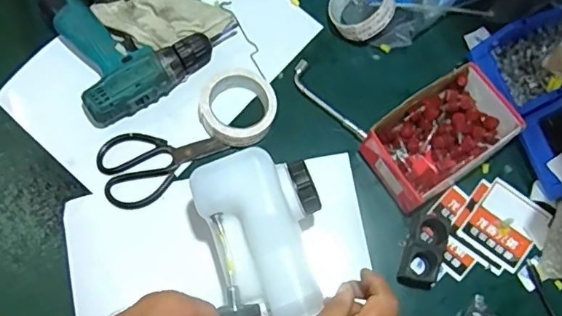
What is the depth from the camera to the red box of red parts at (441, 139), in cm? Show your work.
Edge pixels: (379, 180), (498, 91)
Actual size parallel to the image plane ≈ 19.5 cm
Apparent size = √((498 - 379)² + (180 - 91)²) = 149 px
Focal length ≈ 520 px
Depth = focal length × actual size / apparent size = 520 × 19.5 / 149 = 68.1 cm
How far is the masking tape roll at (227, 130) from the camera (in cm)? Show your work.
Edge pixels: (198, 110), (277, 110)
Actual size parallel to the image plane ≈ 10.7 cm
Apparent size = 277 - 198 = 79 px
Depth = focal length × actual size / apparent size = 520 × 10.7 / 79 = 70.4 cm
